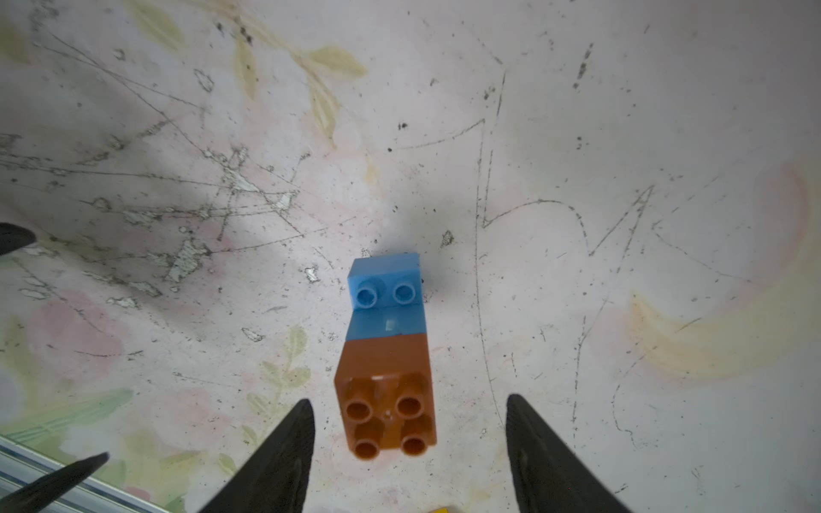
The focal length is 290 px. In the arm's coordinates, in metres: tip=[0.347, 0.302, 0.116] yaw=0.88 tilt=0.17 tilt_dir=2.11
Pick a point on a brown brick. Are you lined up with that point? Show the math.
Brown brick: pixel (383, 364)
Where the gripper would land: (408, 415)
Offset right in the image ≈ -0.008 m
Offset up in the image ≈ 0.014 m
Image right, in the arm's axes = (cos(yaw), sin(yaw)) = (cos(0.88), sin(0.88)) = (0.637, 0.771)
Image up, in the arm's axes = (-sin(yaw), cos(yaw)) = (-0.771, 0.637)
Move = offset right × image right + offset up × image up = -0.008 × (0.637, 0.771) + 0.014 × (-0.771, 0.637) = (-0.016, 0.003) m
New position = tip + move = (0.347, 0.302) + (-0.016, 0.003) = (0.331, 0.305) m
Length of the move = √((-0.016)² + 0.003²) = 0.016 m
Lined up (within 0.02 m)? 0.016 < 0.02, so yes
